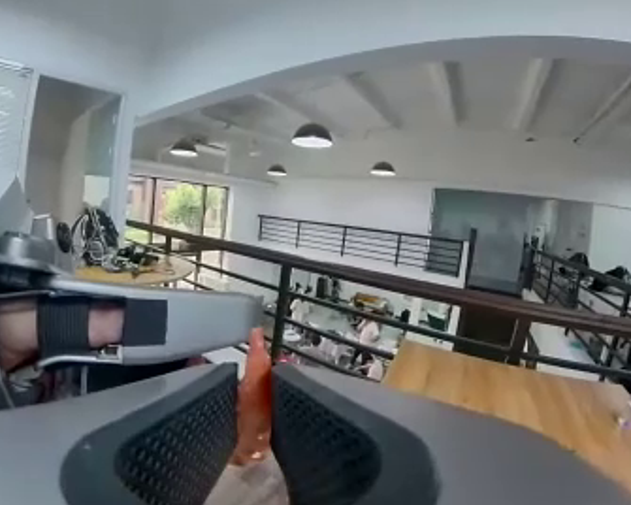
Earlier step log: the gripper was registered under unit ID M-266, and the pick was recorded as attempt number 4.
- What's the distance to the spot at (500, 332) from the camera position?
- Approx. 4.65 m
- Is the dark railing @ (503, 308) or is the spot at (366, 221) the farther one from the camera?
- The spot at (366, 221)
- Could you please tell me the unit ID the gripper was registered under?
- M-266
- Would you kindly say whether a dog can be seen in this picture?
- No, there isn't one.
- Check which of the spot at (492, 210) and the spot at (21, 81) is farther from the camera.
- The spot at (492, 210)
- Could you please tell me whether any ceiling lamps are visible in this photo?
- Yes, there are.
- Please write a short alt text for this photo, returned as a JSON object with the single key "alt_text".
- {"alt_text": "A gripper holding a reddish-orange object on an upper level, with a dark railing overlooking a bright room below."}
